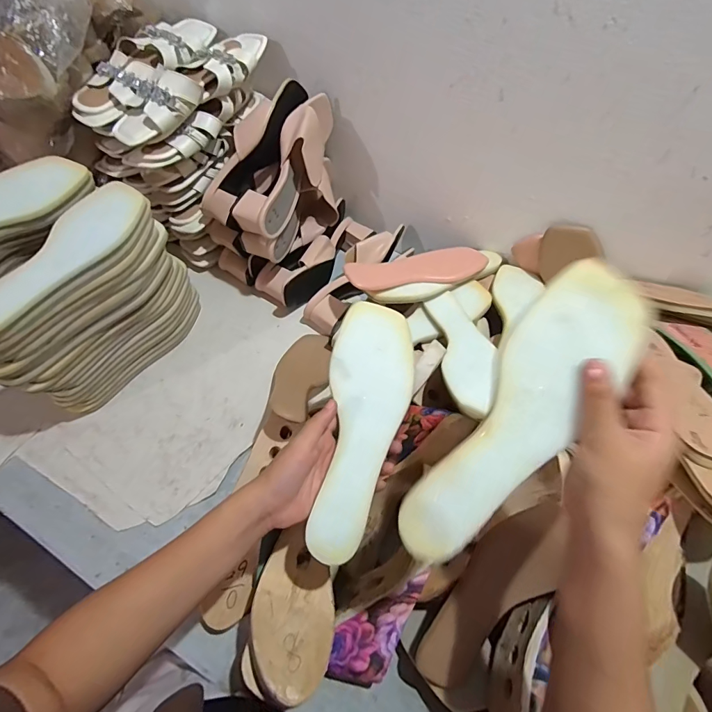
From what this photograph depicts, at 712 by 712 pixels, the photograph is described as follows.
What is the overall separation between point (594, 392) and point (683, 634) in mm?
265

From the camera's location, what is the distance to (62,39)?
49.1 centimetres

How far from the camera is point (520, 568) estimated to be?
17.00 inches

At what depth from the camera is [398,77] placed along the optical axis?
54.0 centimetres

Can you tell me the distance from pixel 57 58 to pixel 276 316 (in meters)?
0.452

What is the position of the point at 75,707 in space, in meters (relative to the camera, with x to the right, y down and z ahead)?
(-0.196, 0.242, 0.299)

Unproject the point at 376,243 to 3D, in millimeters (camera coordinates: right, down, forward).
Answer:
(34, -195, 680)

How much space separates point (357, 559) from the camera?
51.6 cm

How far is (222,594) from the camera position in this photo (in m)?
0.486

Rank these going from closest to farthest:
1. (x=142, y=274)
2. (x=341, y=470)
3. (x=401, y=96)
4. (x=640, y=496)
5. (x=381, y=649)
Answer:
(x=640, y=496)
(x=341, y=470)
(x=381, y=649)
(x=142, y=274)
(x=401, y=96)

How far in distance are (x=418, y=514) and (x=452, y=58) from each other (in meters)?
0.533

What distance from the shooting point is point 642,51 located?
0.403 m

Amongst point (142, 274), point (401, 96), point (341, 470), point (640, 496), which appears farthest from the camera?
point (401, 96)

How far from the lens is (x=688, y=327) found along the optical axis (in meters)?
0.524

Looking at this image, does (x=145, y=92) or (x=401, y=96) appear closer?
(x=145, y=92)

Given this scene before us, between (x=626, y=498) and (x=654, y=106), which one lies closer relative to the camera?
(x=626, y=498)

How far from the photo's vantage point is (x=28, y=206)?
1.510ft

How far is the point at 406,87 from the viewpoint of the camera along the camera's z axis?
547 millimetres

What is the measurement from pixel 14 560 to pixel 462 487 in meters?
1.410

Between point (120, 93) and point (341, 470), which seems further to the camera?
point (120, 93)

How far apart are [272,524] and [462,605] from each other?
221 mm

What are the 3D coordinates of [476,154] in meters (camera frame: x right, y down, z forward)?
(0.175, -0.297, 0.579)

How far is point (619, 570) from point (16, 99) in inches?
31.25
